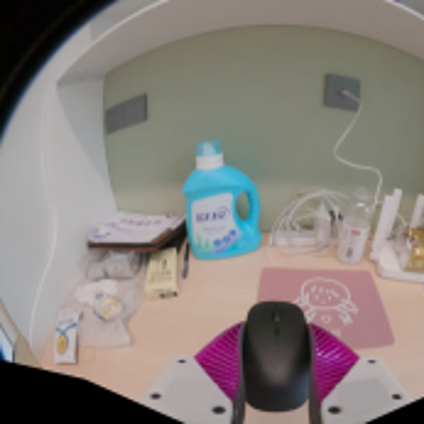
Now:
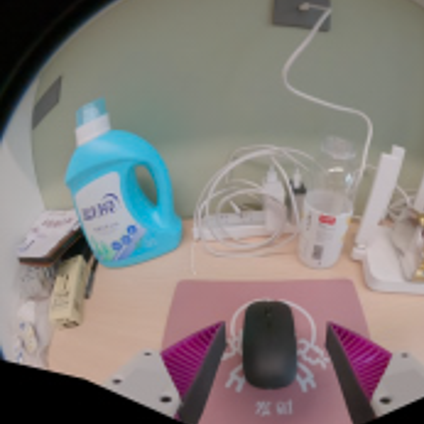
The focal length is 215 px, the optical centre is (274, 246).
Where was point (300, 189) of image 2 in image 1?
[339, 217]
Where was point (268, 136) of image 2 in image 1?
[319, 182]
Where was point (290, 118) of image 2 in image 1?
[333, 171]
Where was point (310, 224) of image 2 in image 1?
[346, 235]
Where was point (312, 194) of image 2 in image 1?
[346, 219]
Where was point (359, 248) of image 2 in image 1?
[373, 253]
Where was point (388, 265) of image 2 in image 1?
[391, 262]
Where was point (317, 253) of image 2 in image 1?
[349, 253]
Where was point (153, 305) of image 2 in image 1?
[246, 280]
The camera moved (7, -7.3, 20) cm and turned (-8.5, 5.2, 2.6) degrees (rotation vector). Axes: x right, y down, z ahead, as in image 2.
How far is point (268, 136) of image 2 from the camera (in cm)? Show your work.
Same point in image 1: (319, 182)
Lens distortion: too large to triangulate
Depth ≈ 31.4 cm
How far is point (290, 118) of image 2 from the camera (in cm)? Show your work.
Same point in image 1: (333, 171)
Lens distortion: too large to triangulate
Depth ≈ 29.6 cm
